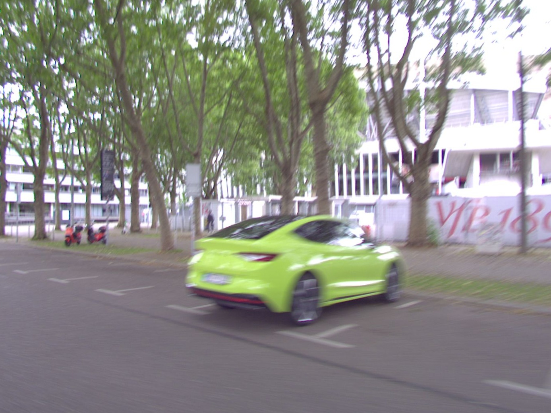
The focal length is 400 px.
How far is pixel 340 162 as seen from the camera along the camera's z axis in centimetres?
6209

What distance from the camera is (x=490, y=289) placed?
9.28 metres

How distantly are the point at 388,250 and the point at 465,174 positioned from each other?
6104 centimetres

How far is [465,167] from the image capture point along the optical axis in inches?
2411

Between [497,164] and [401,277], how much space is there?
70.2m

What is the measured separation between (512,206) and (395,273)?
51.5ft

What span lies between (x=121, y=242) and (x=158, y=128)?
7445 millimetres

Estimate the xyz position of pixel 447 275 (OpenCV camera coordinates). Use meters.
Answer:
(4.67, 1.82, 11.23)

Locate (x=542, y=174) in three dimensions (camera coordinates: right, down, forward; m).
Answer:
(38.61, -4.54, 60.64)

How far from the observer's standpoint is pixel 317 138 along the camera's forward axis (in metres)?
11.3

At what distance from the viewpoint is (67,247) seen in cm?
2104

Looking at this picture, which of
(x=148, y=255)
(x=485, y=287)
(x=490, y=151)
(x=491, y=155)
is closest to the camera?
(x=485, y=287)

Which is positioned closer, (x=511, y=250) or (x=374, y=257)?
(x=374, y=257)

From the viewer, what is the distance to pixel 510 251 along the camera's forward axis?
16437mm

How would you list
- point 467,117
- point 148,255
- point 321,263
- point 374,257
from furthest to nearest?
point 467,117 > point 148,255 > point 374,257 > point 321,263

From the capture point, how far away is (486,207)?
2107 centimetres

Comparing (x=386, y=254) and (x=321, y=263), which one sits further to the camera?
(x=386, y=254)

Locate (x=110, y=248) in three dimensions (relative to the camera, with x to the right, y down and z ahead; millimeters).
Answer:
(-8798, 2152, 20866)

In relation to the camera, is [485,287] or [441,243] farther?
[441,243]

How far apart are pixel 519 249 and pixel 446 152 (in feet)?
149

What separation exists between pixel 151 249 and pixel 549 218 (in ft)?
63.1

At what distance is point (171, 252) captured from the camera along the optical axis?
16.4 m

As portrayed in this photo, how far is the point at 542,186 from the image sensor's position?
63.2m
